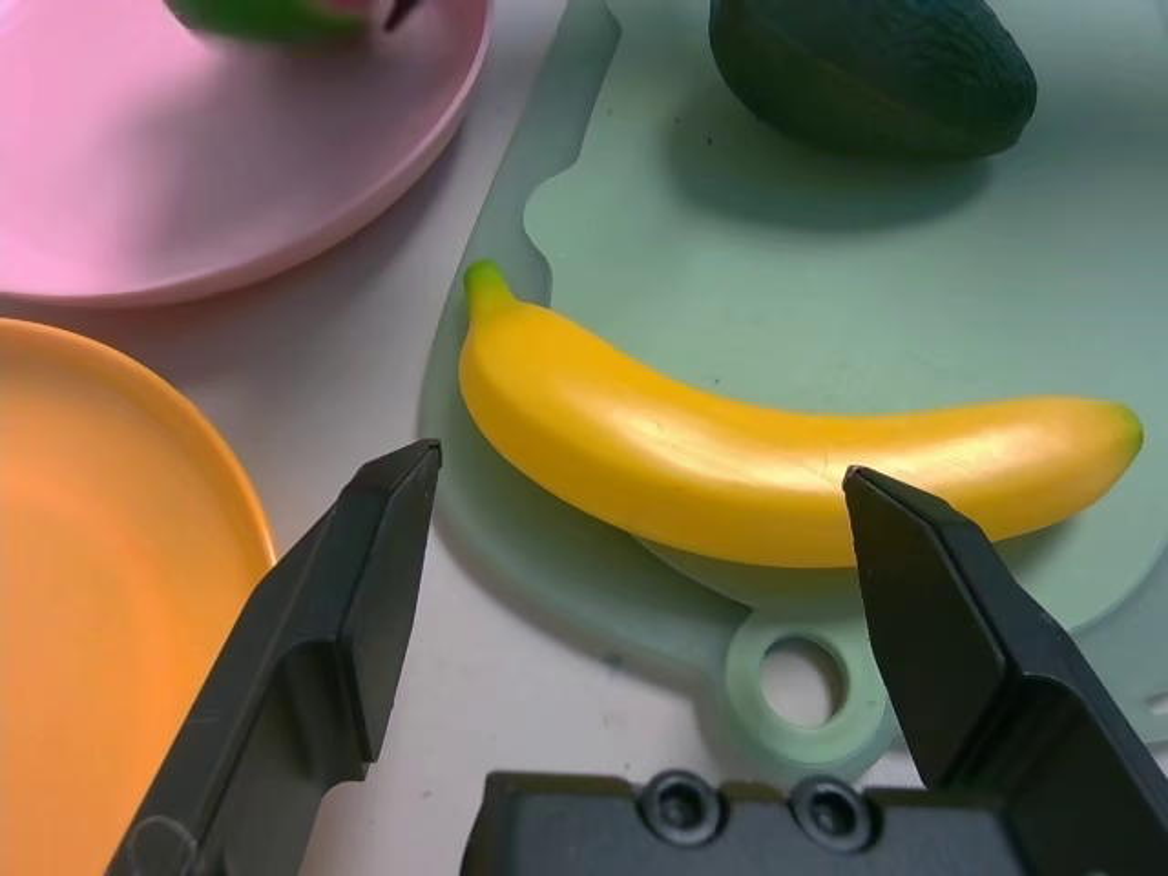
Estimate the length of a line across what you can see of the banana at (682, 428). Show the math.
True span ≈ 13.4 cm
Edge pixels: (460, 379), (1072, 515)
Span in the image = √((1072 - 460)² + (515 - 379)²) = 627 px
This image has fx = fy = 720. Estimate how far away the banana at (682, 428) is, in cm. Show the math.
Distance from the camera = focal length × true span / span in the image = 720 × 13.4 / 627 = 15.4 cm
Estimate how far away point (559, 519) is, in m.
0.176
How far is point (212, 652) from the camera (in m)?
0.163
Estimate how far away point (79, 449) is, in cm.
18.4
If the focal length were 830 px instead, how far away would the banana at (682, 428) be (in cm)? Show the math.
Distance from the camera = focal length × true span / span in the image = 830 × 13.4 / 627 = 17.7 cm
